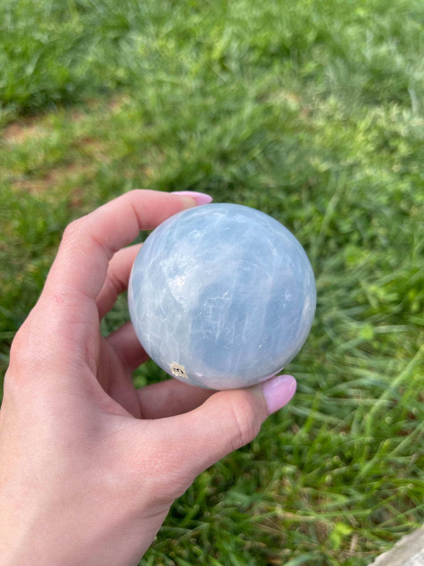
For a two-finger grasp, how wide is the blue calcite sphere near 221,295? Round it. about 7 centimetres
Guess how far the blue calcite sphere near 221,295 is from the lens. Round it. about 20 centimetres
